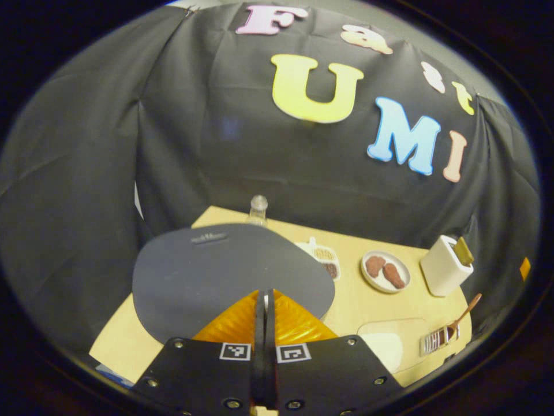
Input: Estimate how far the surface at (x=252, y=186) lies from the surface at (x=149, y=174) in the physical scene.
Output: Roughly 46.0 cm.
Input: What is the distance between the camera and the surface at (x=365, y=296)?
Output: The depth is 44.9 cm.
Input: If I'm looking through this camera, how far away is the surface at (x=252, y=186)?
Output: 72.4 cm from the camera.
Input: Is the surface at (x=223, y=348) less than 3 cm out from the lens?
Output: No.
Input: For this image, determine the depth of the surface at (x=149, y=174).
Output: Its depth is about 64.3 cm.
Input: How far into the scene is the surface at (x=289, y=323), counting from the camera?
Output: Somewhere near 9.1 cm.
